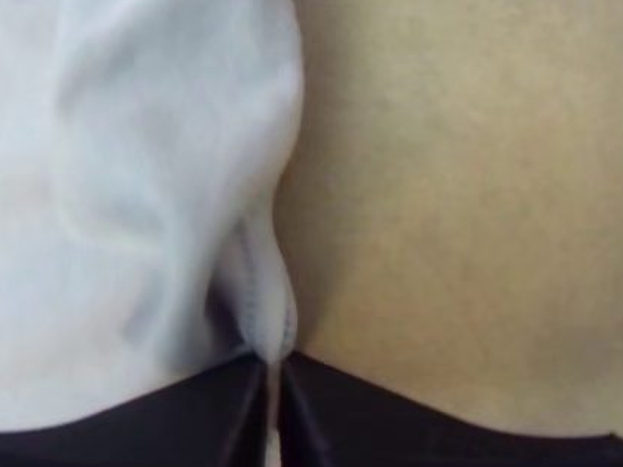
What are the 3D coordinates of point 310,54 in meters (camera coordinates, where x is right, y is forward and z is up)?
(0.000, 0.109, 0.040)

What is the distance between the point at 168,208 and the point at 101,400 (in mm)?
55

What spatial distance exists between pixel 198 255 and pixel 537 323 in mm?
78

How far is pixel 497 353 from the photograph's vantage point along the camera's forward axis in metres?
0.11

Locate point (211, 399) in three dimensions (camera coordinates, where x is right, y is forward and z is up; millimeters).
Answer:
(-14, 71, -24)

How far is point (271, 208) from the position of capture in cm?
10.8

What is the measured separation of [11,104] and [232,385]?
0.09 meters

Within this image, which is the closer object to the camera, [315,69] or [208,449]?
[208,449]

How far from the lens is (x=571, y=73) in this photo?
105 mm

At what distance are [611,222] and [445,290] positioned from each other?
0.147 ft

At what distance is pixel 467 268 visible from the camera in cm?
11.0

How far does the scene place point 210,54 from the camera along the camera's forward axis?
0.10 m

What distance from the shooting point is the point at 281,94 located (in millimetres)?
100

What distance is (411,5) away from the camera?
10.7 cm

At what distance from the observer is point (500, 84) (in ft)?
0.35

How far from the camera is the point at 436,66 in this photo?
0.352 feet

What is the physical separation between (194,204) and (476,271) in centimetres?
6.3

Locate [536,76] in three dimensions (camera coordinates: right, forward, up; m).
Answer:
(0.052, 0.106, 0.036)

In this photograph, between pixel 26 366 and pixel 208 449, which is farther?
pixel 26 366

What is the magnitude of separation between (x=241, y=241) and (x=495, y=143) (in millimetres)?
60

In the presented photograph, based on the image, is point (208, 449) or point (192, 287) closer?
point (208, 449)
